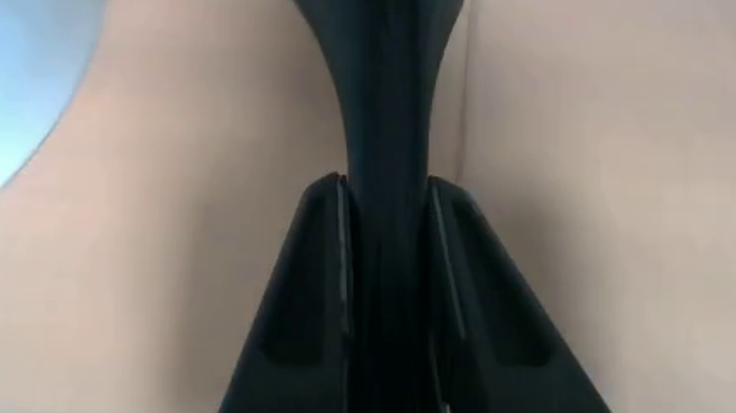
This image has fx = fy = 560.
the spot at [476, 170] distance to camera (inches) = 6.8
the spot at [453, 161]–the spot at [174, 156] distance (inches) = 3.4
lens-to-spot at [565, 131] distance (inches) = 6.9
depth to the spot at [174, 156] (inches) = 6.9
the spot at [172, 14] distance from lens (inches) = 7.5
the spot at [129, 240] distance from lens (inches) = 6.5
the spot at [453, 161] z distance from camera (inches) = 6.8
